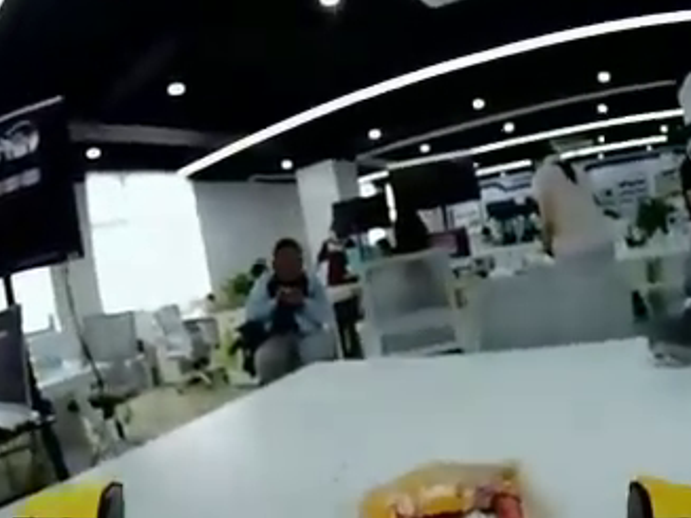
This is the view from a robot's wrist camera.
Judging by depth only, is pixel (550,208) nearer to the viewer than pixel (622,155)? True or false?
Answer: true
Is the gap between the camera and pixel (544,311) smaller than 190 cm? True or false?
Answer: true
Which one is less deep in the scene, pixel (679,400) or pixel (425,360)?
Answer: Of the two, pixel (679,400) and pixel (425,360), the one nearest the camera is pixel (679,400).
